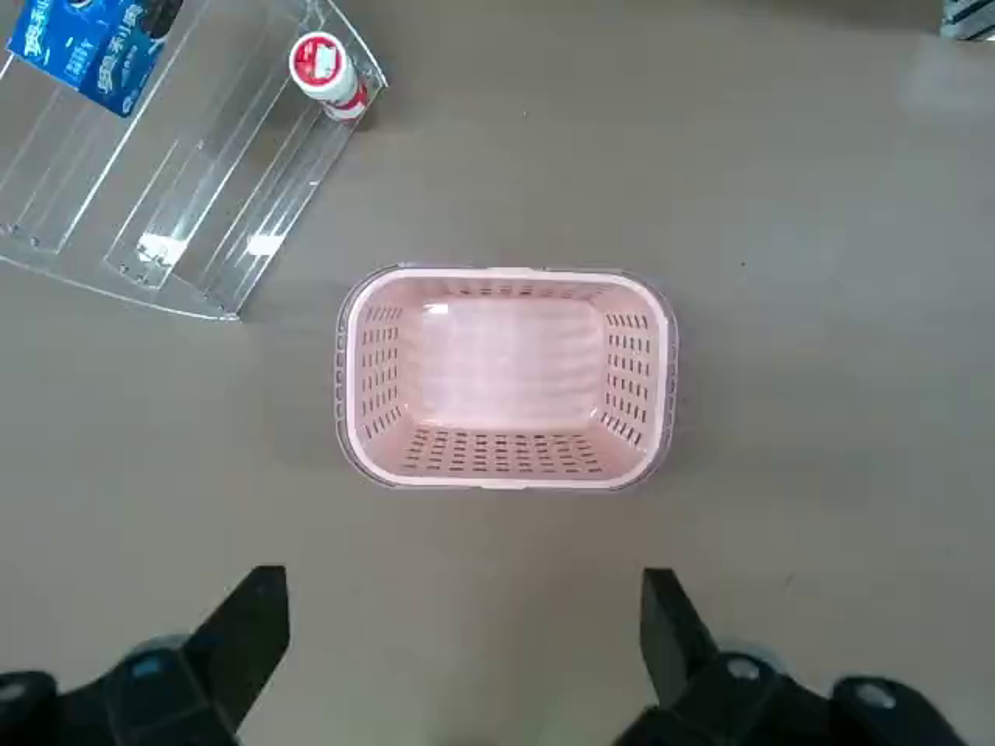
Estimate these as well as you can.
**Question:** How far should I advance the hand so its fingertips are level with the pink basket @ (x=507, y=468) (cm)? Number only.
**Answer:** 41.7

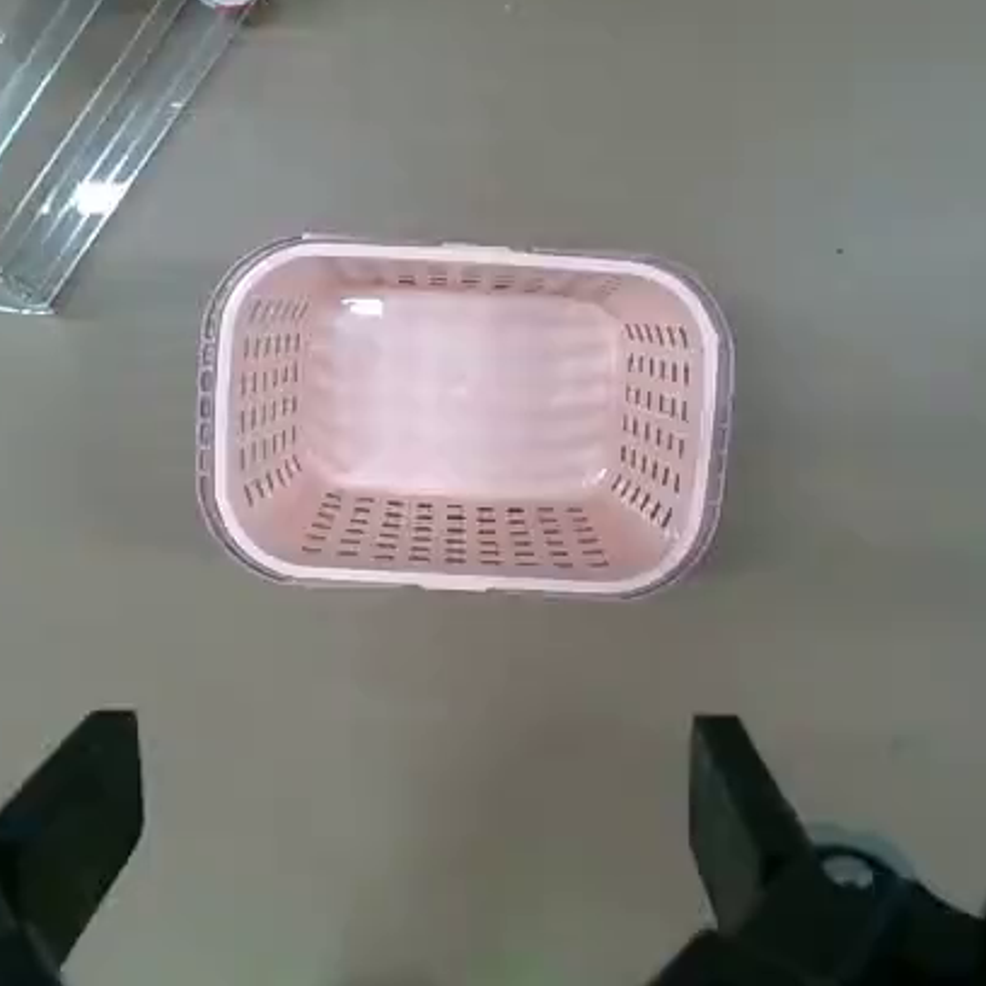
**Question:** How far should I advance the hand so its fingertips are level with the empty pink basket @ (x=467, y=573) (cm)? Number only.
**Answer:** 39.0

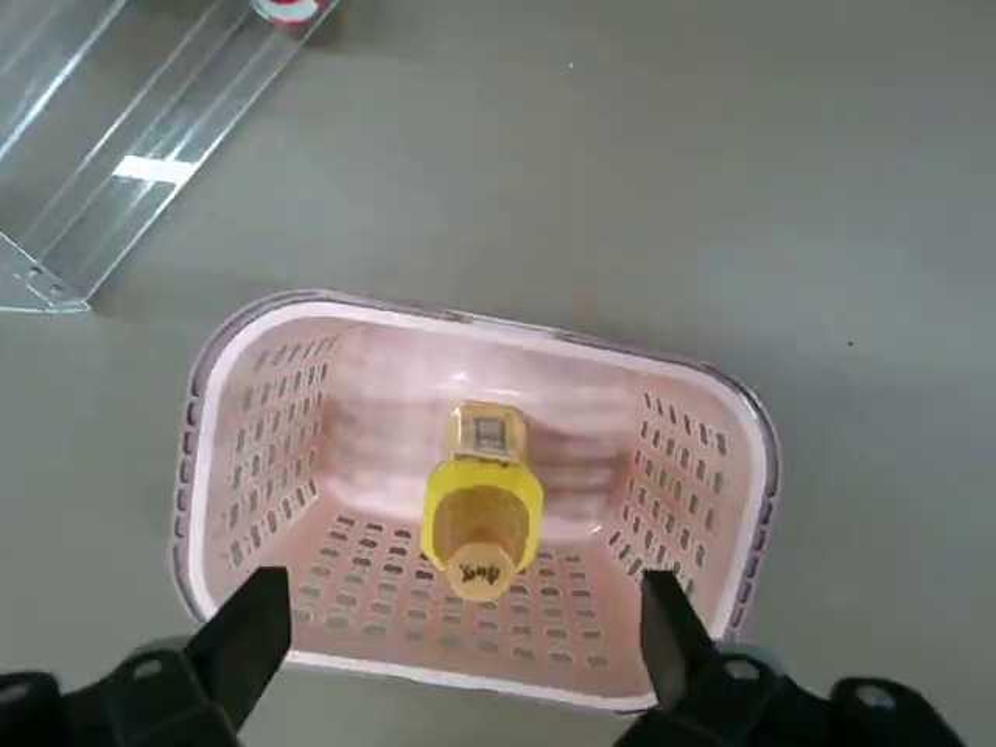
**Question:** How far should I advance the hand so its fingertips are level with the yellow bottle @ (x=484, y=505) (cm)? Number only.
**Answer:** 12.9

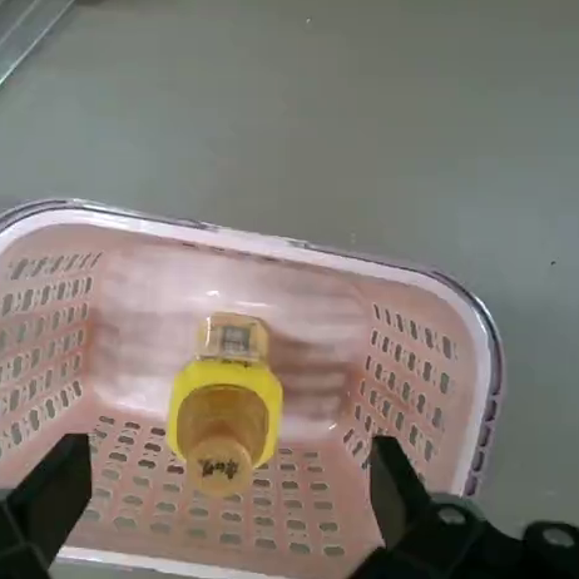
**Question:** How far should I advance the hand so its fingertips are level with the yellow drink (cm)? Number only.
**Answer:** 7.9

